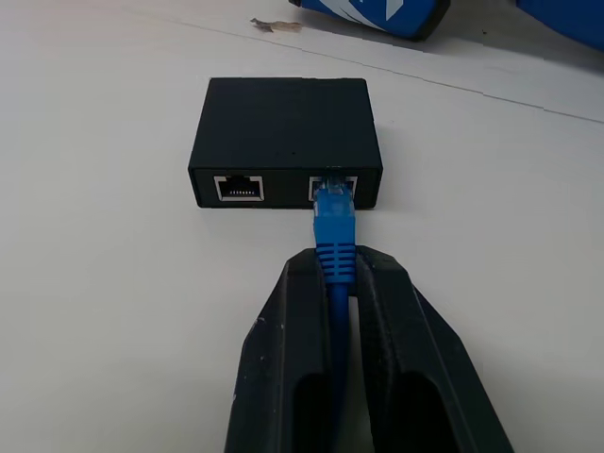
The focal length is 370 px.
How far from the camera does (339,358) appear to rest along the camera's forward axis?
8.2cm

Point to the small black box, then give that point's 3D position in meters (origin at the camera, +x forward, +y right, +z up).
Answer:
(284, 132), at (0.111, -0.004, 0.028)

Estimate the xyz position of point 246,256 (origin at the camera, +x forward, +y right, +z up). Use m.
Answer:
(0.112, -0.015, -0.009)

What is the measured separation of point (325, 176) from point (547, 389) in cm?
7.6

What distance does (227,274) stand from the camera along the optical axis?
10.7 cm

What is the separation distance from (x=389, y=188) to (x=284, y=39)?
11.6 centimetres

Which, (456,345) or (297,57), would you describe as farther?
(297,57)

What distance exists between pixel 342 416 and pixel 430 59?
0.18m

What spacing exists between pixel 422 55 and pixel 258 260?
148 millimetres

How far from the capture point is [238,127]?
0.11m

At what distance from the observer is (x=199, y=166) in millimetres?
103

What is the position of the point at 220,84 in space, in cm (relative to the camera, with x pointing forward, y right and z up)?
(12.4, -2.6, 4.8)

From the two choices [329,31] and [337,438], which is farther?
[329,31]

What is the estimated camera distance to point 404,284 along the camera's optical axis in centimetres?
7.4

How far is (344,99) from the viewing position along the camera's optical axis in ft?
0.40

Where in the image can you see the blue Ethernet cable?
(335, 212)

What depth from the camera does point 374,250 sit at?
9.3 centimetres

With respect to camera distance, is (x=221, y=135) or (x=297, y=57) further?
(x=297, y=57)

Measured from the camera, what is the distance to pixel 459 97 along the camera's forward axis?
16.8 centimetres
